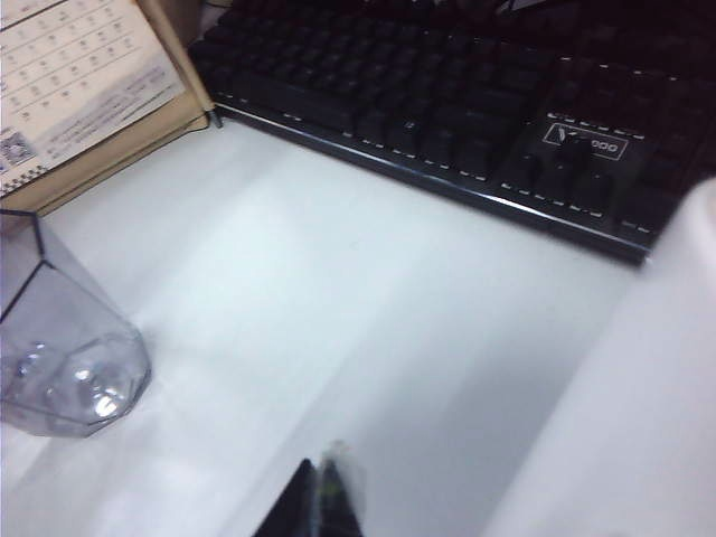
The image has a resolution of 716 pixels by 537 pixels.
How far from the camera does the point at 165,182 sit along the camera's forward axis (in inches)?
15.10

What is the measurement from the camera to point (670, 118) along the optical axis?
26.9cm

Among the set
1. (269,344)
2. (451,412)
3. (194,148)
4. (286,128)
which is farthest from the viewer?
(194,148)

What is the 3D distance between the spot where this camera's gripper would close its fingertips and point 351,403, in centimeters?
16.5

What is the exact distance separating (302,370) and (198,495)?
76 mm

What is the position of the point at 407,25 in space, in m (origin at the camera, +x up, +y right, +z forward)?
(0.173, 0.031, 0.366)

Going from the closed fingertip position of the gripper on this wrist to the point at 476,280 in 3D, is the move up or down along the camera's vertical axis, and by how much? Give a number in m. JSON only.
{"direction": "up", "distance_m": 0.030}

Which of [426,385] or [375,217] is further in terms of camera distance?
[375,217]

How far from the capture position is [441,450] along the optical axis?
237mm

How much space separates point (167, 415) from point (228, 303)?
0.233ft

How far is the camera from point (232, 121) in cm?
41.3

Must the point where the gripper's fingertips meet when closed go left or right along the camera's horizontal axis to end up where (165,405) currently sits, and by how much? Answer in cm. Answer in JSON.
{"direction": "left", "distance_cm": 9.8}

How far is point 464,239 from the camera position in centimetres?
30.7

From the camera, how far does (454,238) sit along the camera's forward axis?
0.31 meters

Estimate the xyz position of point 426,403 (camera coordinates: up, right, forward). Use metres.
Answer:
(-0.067, 0.031, 0.251)

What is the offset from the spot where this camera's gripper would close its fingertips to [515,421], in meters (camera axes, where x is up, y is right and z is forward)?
(-0.035, 0.080, 0.144)

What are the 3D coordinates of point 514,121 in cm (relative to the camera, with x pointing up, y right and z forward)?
(8.4, 8.7, 29.7)

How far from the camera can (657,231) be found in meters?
0.25

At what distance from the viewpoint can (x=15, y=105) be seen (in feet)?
1.11

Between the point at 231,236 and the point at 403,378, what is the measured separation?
0.16 meters

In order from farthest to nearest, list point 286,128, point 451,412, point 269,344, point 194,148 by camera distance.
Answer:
point 194,148
point 286,128
point 269,344
point 451,412

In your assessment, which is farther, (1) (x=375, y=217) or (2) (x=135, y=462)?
(1) (x=375, y=217)

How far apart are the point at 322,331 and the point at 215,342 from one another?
0.06 m

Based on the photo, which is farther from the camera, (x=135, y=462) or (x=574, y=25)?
(x=574, y=25)

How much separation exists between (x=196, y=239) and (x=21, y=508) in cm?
17.6

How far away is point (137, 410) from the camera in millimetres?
276

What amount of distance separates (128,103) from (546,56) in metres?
0.29
